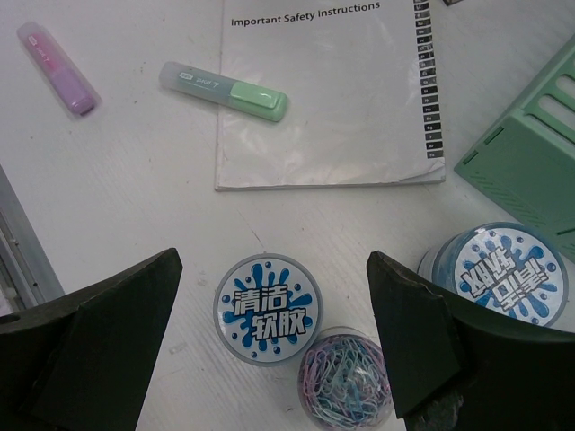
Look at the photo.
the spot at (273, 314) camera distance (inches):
7.9
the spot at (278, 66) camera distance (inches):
12.1
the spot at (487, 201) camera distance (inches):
10.7
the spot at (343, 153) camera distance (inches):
11.1
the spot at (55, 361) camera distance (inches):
2.8
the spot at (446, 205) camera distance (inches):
10.8
